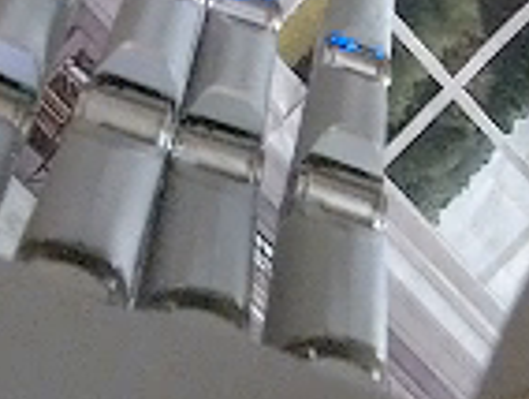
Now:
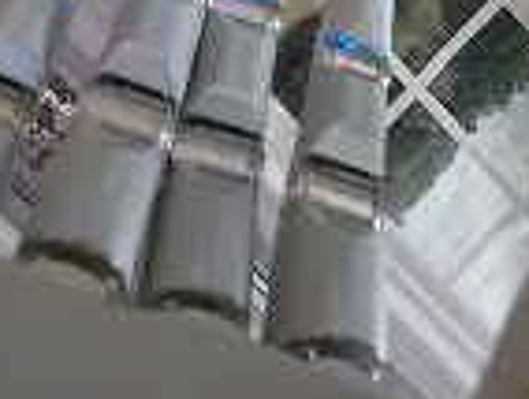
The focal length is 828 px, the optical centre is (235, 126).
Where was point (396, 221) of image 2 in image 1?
[432, 221]
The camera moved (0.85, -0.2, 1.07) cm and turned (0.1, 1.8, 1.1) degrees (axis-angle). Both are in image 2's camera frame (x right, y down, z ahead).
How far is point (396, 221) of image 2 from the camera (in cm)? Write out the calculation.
Match in image 1: (432, 221)
Lens distortion: small, but non-square pixels can throw off triangulation
Depth ≈ 64.8 cm
